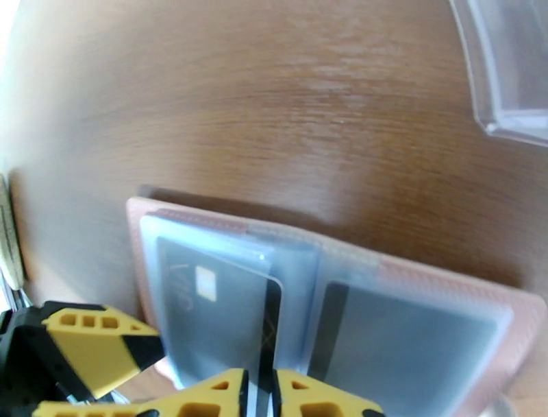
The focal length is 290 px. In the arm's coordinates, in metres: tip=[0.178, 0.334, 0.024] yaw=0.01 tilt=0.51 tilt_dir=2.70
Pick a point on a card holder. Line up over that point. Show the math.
Card holder: pixel (425, 341)
Where the gripper would land: (275, 371)
Offset right in the image ~ 0.044 m
Offset up in the image ~ 0.025 m
Image right, in the arm's axes = (cos(yaw), sin(yaw)) = (cos(0.01), sin(0.01)) = (1.000, 0.010)
Image up, in the arm's axes = (-sin(yaw), cos(yaw)) = (-0.010, 1.000)
Move = offset right * image right + offset up * image up = 0.044 * (1.000, 0.010) + 0.025 * (-0.010, 1.000) = (0.044, 0.025) m
Target = tip + move = (0.178, 0.334) + (0.044, 0.025) = (0.222, 0.359) m
Length of the move = sqrt(0.044**2 + 0.025**2) = 0.051 m
Lined up before the move (within 0.02 m)? 0.051 >= 0.02, so no
